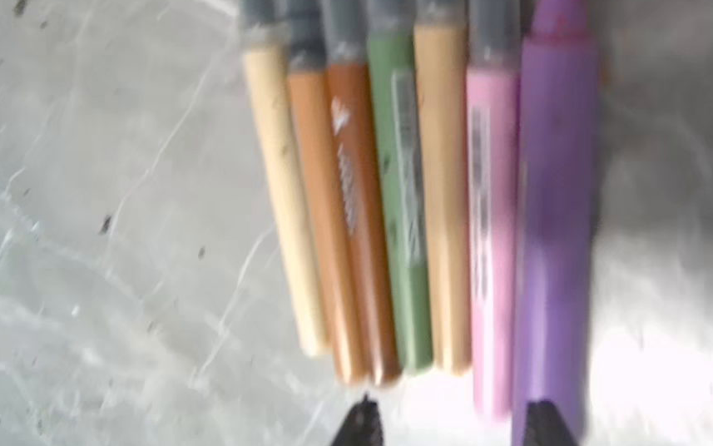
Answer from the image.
Query: What's the z-distance of the purple pen located at (555, 192) from the camera (cm)? Answer in JSON.
Result: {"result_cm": 10.8}
Query: 27 cm: is the spot at (489, 126) farther than that from the camera? Answer in JSON.
Result: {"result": false}
Query: I want to know how far the spot at (614, 415) is from the camera. (Unit: cm) Answer in JSON.
Result: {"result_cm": 13.2}
Query: Tell me the distance between the camera and the spot at (544, 131). (Unit: cm) Answer in JSON.
Result: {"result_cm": 10.5}
Query: Find the depth of the spot at (419, 130). (Unit: cm) Answer in JSON.
Result: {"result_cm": 12.4}
